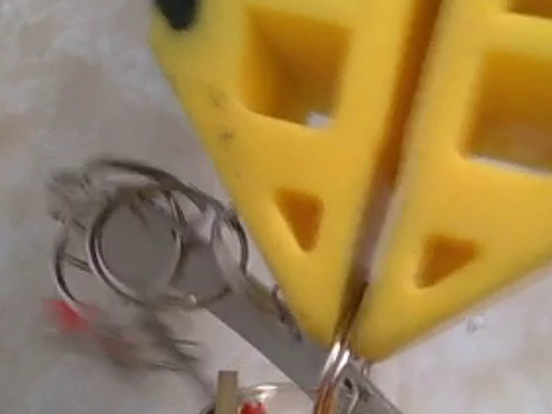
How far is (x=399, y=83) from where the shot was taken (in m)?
0.074

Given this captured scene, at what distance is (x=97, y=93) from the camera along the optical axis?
44.4cm

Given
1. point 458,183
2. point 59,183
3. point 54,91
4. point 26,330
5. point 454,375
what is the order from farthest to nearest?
point 54,91 → point 59,183 → point 26,330 → point 454,375 → point 458,183

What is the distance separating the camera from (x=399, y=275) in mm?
74

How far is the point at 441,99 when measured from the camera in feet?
0.230

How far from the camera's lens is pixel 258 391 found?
302 millimetres

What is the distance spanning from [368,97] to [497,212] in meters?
0.016

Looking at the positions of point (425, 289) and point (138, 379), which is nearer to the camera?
point (425, 289)

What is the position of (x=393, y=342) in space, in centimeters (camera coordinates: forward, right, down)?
(7.6, 1.2, 1.3)

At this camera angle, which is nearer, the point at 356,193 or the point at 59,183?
the point at 356,193

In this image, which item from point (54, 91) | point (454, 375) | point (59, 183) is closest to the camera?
point (454, 375)

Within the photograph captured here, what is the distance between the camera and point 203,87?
0.077 metres

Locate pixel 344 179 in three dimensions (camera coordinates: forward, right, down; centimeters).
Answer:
(7.4, 0.6, -0.3)

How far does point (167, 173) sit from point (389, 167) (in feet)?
1.054

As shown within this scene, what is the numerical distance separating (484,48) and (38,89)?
0.422 metres

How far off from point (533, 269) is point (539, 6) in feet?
0.083

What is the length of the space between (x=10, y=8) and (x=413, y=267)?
0.493 metres

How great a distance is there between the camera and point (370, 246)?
0.258 ft

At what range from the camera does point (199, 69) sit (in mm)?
77

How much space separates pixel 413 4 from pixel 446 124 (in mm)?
11

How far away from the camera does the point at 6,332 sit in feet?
1.173

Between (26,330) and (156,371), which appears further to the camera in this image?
(26,330)

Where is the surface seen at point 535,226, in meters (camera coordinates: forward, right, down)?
(0.069, 0.023, 0.002)
